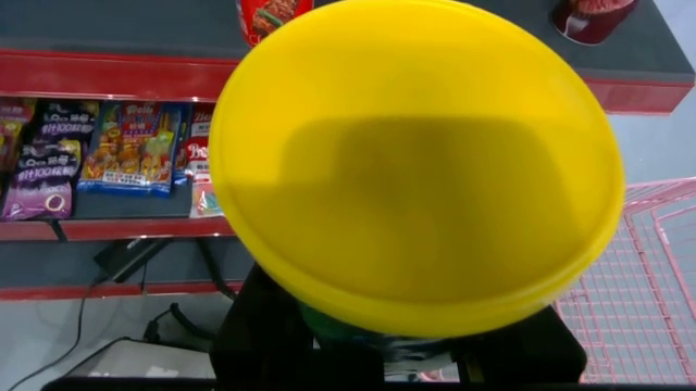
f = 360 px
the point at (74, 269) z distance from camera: 98 cm
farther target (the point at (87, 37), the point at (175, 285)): the point at (175, 285)
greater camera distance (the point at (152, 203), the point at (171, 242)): the point at (171, 242)
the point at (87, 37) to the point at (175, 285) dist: 85 cm
